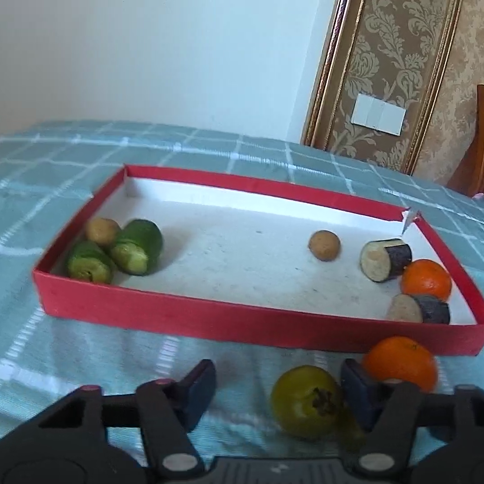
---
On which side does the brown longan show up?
right
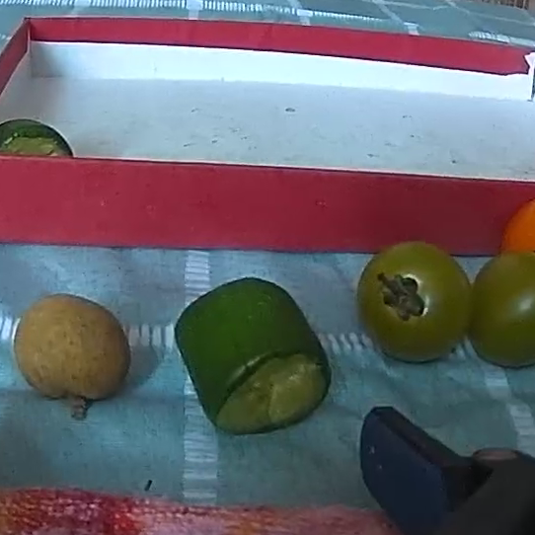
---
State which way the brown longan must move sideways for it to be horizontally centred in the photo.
right
